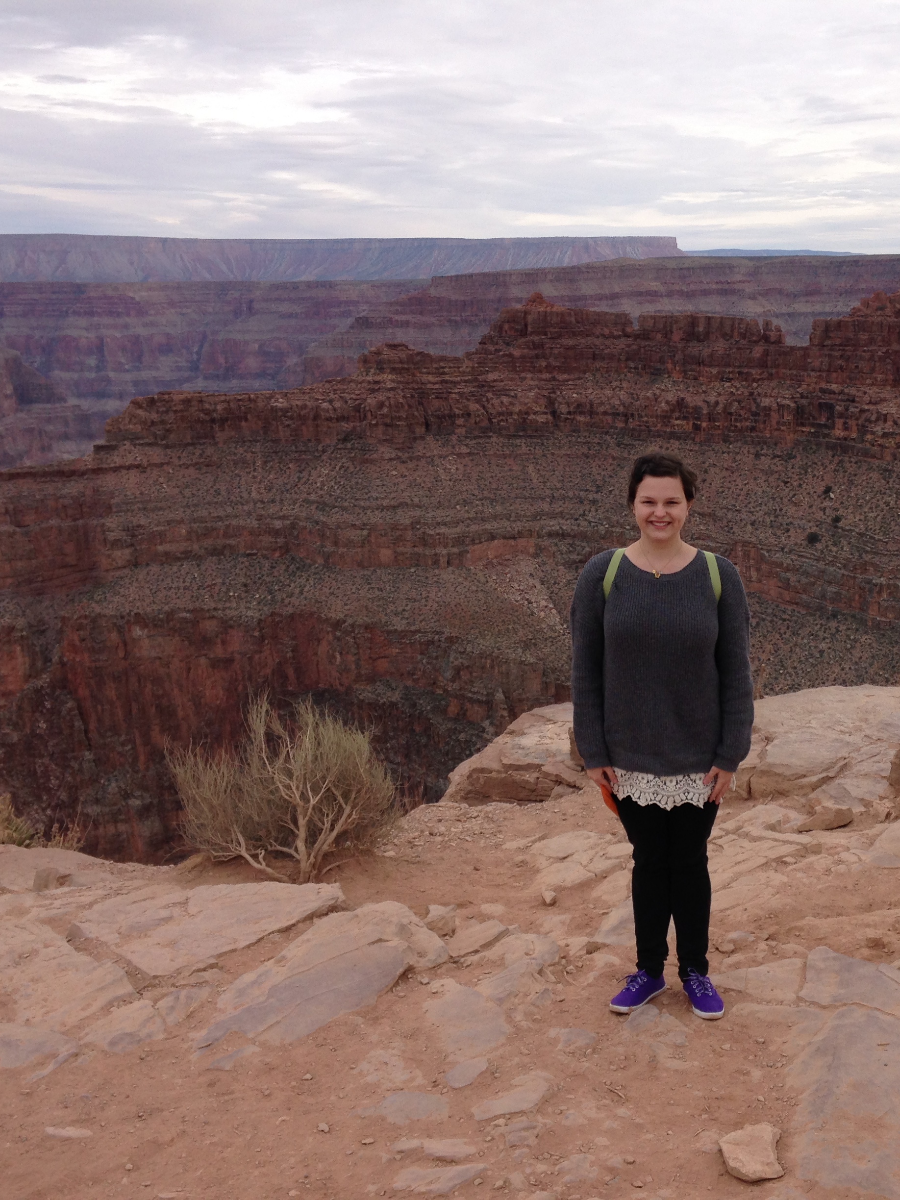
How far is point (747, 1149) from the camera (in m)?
3.629
